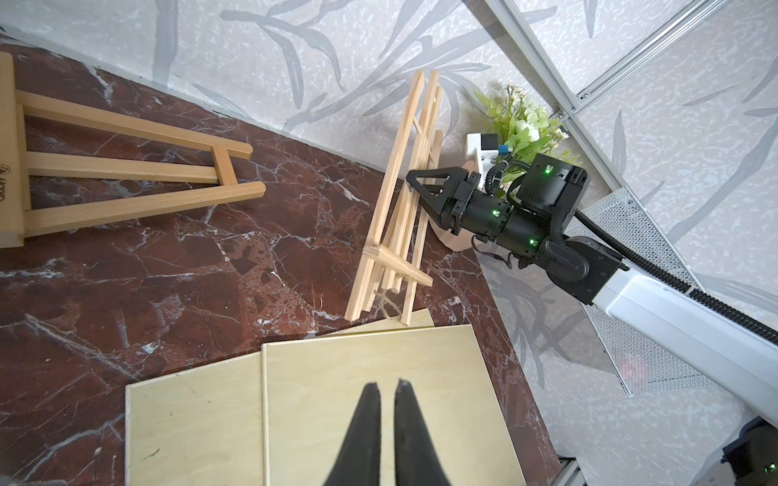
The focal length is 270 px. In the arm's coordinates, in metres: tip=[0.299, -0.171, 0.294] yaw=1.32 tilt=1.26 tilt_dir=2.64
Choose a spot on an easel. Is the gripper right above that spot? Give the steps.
Easel: pixel (233, 191)
Where the gripper would land: (209, 453)
Offset right in the picture ~ -0.080 m (measured parallel to the ground, though from here the point appears right of the landing spot)
Offset up in the picture ~ 0.269 m
Picture right, in the arm's axes = (cos(yaw), sin(yaw)) = (cos(1.32), sin(1.32)) = (0.248, 0.969)
Picture up, in the arm's axes = (-sin(yaw), cos(yaw)) = (-0.969, 0.248)
Move = offset right * picture right + offset up * picture up = -0.080 * (0.248, 0.969) + 0.269 * (-0.969, 0.248) = (-0.281, -0.011) m
Goal = tip + move = (0.299, -0.171) + (-0.281, -0.011) = (0.018, -0.182) m
Distance to move = sqrt((-0.281)**2 + (-0.011)**2) = 0.281 m
Lined up (within 0.02 m)? 0.281 >= 0.02, so no
